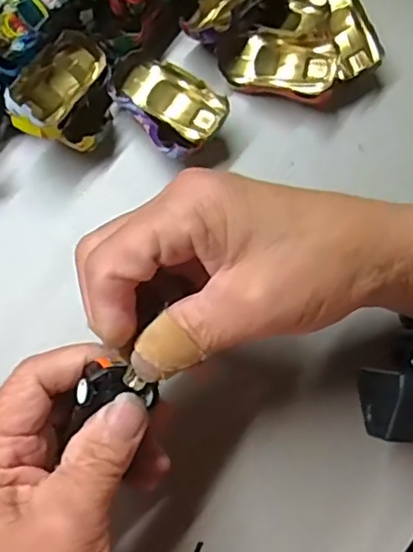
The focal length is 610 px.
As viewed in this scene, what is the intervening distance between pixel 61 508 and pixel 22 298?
0.457 ft

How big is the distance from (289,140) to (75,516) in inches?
8.66

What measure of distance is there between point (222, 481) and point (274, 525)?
31mm

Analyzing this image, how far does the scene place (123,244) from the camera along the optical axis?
0.685 ft

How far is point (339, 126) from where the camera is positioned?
0.335 meters

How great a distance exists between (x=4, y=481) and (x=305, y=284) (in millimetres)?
127

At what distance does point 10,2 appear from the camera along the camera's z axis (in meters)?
0.302

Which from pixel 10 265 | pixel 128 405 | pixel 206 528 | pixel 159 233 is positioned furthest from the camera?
pixel 10 265

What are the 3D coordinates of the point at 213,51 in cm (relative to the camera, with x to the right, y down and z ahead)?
(0.4, -12.2, 33.4)

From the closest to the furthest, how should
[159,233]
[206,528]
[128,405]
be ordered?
[159,233], [128,405], [206,528]

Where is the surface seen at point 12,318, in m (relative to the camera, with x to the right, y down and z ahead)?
(-0.102, 0.022, 0.317)

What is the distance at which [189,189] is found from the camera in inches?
8.21

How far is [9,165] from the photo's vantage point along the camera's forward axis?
33.4cm

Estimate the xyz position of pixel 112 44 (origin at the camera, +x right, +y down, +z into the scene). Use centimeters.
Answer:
(-5.0, -12.4, 32.6)

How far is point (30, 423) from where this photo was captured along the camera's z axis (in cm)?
22.5

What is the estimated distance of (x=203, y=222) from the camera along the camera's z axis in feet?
0.675

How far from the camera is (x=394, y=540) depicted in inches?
11.13

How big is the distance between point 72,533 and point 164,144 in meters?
0.193

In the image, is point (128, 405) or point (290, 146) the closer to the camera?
point (128, 405)

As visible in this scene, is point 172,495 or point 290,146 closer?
point 172,495

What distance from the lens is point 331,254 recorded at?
0.675ft

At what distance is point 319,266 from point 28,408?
11.7 cm

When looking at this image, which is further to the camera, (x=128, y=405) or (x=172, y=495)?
(x=172, y=495)
